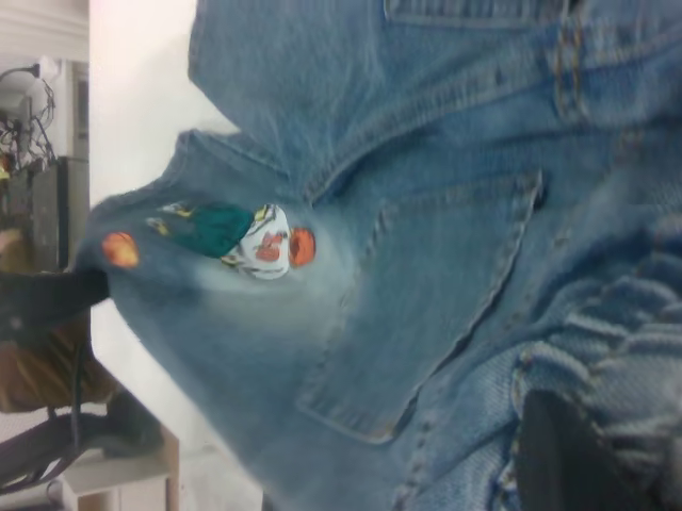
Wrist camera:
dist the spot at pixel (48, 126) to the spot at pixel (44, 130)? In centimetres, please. 4.5
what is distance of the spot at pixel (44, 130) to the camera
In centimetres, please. 176.7
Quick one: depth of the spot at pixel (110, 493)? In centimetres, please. 277.9
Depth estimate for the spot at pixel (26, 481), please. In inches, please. 80.8
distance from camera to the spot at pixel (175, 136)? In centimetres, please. 58.8
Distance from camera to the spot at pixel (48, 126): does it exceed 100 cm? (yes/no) Yes.
